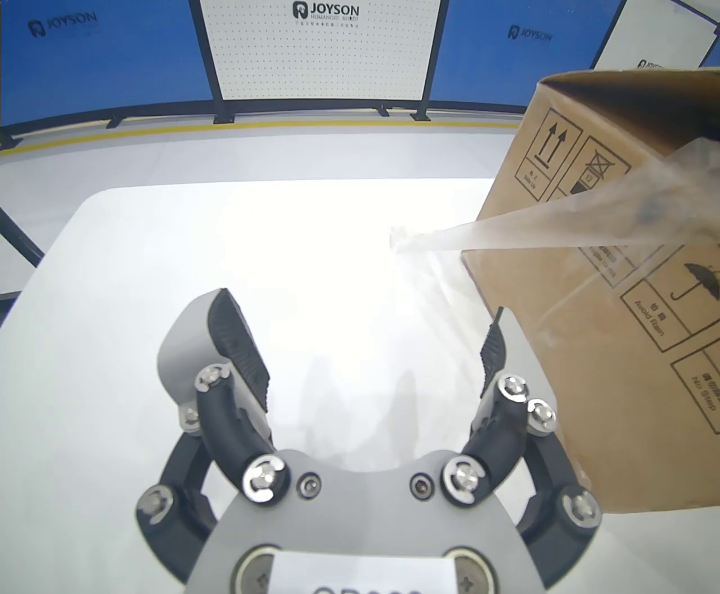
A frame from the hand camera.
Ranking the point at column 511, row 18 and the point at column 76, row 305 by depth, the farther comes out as the point at column 511, row 18.
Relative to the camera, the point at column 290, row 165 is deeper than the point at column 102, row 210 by 1.28 metres.
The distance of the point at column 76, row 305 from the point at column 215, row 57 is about 2.13 metres.
